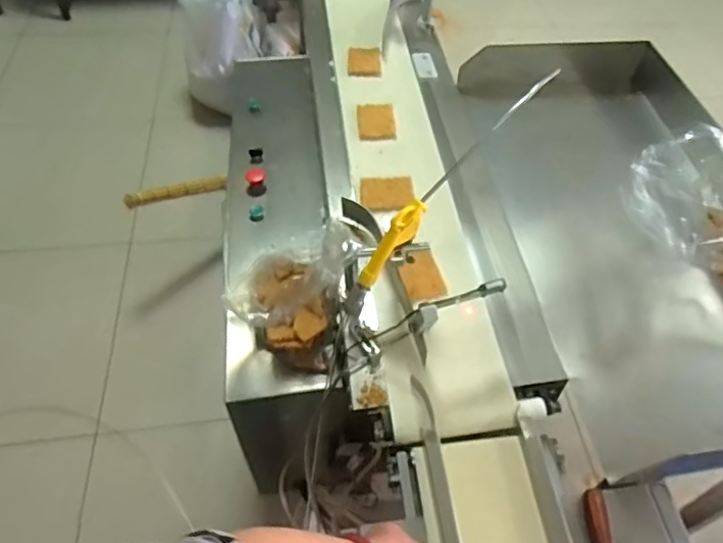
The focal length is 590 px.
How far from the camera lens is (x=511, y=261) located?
2.962 feet

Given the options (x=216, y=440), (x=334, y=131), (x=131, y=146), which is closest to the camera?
(x=334, y=131)

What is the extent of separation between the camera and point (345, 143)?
3.410 feet

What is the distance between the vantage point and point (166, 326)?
1641mm

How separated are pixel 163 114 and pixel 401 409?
1.603m

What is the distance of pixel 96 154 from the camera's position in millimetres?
2036

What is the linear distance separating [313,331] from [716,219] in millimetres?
677

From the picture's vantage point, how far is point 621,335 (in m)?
0.844

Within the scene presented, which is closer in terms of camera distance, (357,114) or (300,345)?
(300,345)

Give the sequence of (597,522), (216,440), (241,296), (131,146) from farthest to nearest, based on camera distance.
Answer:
(131,146)
(216,440)
(241,296)
(597,522)

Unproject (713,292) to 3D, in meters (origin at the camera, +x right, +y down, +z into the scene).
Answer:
(0.535, 0.032, 0.874)

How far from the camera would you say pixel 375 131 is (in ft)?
3.430

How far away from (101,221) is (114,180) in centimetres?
15.0

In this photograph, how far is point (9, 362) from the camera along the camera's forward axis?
1.776m

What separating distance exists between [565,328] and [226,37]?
146.9cm

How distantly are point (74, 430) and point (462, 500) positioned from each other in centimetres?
105.2

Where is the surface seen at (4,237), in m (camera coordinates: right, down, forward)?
(-1.035, -0.104, 1.770)

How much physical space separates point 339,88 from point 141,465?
37.68 inches

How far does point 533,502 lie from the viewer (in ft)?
2.256

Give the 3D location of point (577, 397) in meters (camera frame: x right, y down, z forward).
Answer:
(0.287, 0.165, 0.783)

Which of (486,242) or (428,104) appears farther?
(428,104)

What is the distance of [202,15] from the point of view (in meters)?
1.826

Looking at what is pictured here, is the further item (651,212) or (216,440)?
(216,440)
